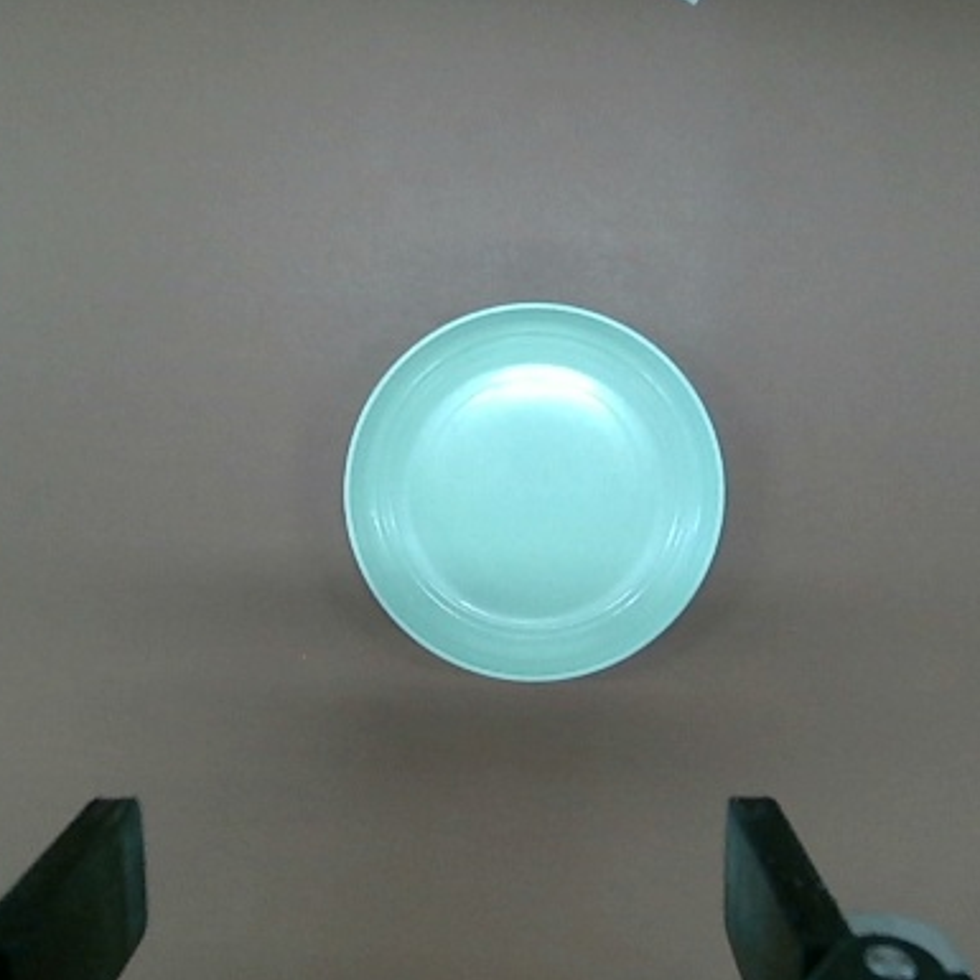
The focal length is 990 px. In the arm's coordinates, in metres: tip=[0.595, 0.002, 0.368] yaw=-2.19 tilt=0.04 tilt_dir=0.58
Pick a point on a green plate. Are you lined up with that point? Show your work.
Green plate: at (535, 492)
Spot straight below the gripper: (506, 510)
Offset right in the picture ≈ 0.017 m
Offset up in the picture ≈ 0.009 m
Picture right, in the arm's axes = (cos(yaw), sin(yaw)) = (cos(-2.19), sin(-2.19)) = (-0.580, -0.814)
Picture up, in the arm's axes = (-sin(yaw), cos(yaw)) = (0.814, -0.580)
Move = offset right * picture right + offset up * picture up = 0.017 * (-0.580, -0.814) + 0.009 * (0.814, -0.580) = (-0.003, -0.019) m
New position = tip + move = (0.595, 0.002) + (-0.003, -0.019) = (0.592, -0.017) m
Distance to move = sqrt((-0.003)^2 + (-0.019)^2) = 0.019 m
Lined up (within 0.02 m)? 0.019 < 0.02, so yes
